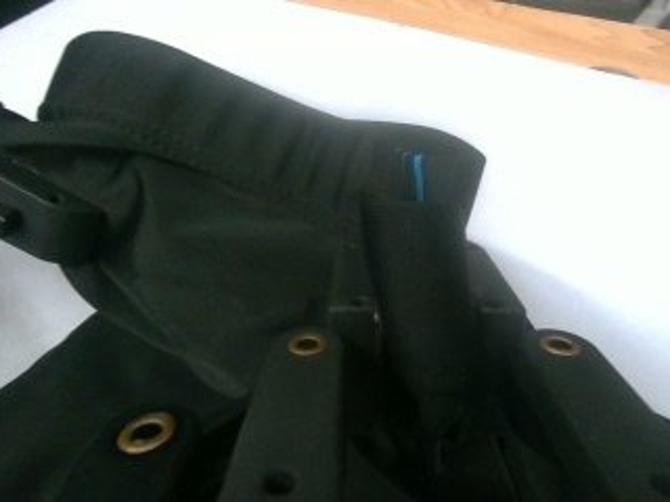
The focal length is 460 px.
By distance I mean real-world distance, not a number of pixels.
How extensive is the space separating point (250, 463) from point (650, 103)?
0.299 metres

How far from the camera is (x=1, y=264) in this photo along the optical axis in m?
0.269

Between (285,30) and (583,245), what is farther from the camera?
(285,30)

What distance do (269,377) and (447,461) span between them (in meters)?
0.032

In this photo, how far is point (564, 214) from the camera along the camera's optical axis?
21.6cm

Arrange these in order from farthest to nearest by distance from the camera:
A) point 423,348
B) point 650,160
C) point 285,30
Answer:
point 285,30
point 650,160
point 423,348

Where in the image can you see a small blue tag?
(415, 176)

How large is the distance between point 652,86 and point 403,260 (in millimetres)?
267

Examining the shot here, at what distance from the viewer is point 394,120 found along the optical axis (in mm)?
283

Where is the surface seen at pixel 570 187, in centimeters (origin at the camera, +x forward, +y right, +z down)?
(22.6, 12.1, -3.3)

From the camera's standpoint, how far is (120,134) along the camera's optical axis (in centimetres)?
14.7

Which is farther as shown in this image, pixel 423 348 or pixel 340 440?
pixel 423 348

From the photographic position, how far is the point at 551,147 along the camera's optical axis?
9.64 inches

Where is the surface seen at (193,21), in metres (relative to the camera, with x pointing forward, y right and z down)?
(0.422, -0.129, -0.210)

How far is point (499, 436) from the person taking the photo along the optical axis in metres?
0.072

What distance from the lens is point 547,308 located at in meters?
0.188

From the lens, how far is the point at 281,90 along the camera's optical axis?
327mm

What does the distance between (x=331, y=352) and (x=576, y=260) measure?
17.0 cm
